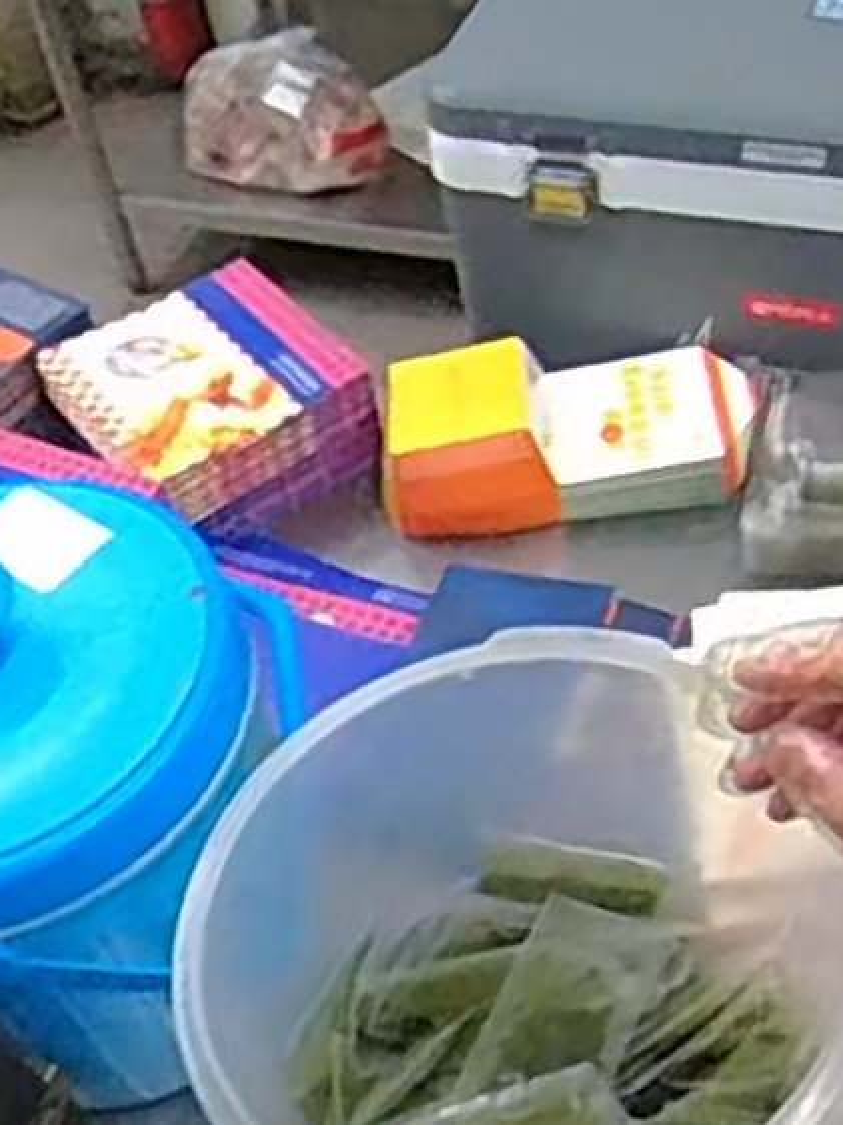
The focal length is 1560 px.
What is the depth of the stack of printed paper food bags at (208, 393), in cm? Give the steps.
Edges: (103, 459), (349, 343)
Actual size ≈ 18.5 cm
Apparent size = √((349 - 103)² + (459 - 343)²) = 272 px
Distance from the camera = focal length · actual size / apparent size = 1560 · 18.5 / 272 = 106.1 cm
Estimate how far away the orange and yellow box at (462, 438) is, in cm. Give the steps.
Edges: (474, 344), (474, 537)
Actual size ≈ 12.8 cm
Apparent size = 537 - 344 = 193 px
Distance from the camera = focal length · actual size / apparent size = 1560 · 12.8 / 193 = 103.5 cm
